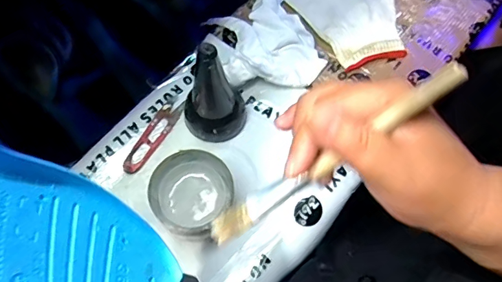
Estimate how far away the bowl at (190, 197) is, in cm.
46.2
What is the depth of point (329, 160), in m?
0.235
